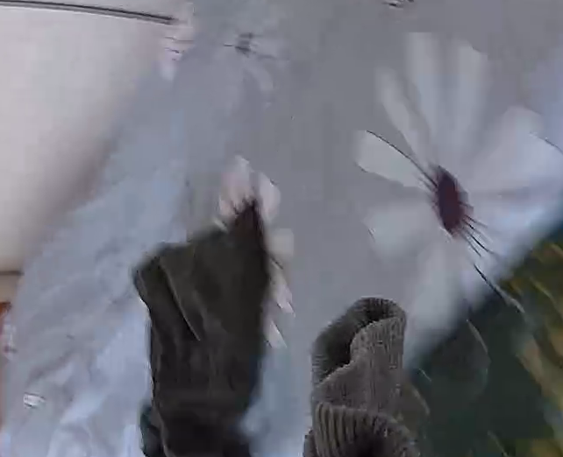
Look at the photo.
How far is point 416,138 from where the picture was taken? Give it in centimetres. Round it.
Close to 33 cm.
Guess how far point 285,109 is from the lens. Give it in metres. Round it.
Looks like 0.51 m.
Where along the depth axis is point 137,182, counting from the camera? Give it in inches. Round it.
The camera is 41 in from point 137,182.
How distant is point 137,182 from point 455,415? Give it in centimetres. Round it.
About 83 cm, straight-line.
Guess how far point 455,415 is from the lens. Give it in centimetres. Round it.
35 cm from the camera.
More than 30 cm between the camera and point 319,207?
yep
